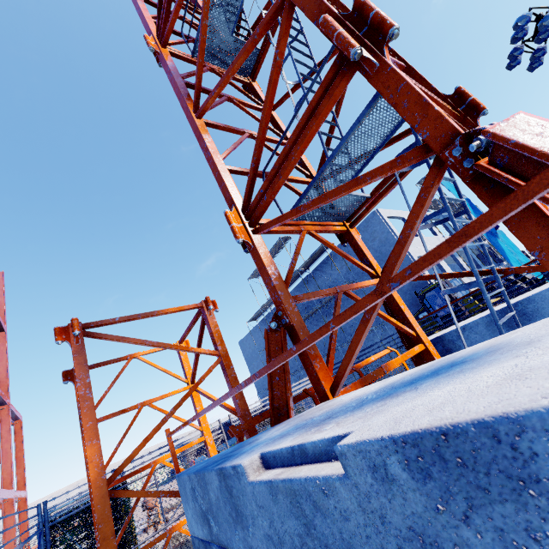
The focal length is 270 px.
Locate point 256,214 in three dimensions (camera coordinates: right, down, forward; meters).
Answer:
(-0.24, -0.81, 3.69)

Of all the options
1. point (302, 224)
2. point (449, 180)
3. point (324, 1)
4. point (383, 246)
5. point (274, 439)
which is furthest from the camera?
point (383, 246)

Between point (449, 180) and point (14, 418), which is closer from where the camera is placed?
point (449, 180)

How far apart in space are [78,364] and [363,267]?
491 cm

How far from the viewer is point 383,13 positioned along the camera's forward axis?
7.11 ft

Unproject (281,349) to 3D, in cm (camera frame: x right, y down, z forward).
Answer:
(9, 89, 326)

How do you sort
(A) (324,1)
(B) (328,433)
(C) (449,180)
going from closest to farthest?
(B) (328,433) < (A) (324,1) < (C) (449,180)

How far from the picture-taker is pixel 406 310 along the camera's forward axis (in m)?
4.65

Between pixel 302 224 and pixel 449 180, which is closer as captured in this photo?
pixel 449 180

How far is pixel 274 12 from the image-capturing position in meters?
3.07

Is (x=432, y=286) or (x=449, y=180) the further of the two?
(x=432, y=286)

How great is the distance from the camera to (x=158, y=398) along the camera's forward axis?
6.63 metres

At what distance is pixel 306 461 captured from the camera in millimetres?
1349

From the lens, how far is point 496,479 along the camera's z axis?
64 centimetres

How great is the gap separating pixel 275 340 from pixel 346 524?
2.31 meters

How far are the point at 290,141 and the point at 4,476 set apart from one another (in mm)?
18827

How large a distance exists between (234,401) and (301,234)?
11.0ft

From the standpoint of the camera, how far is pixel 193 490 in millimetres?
2396

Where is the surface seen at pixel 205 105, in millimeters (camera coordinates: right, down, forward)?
(-1128, -2768, 4484)

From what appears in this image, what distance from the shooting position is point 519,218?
161cm

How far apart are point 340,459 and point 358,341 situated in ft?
5.62

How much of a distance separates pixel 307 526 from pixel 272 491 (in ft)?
0.82

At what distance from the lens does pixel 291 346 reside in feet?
104
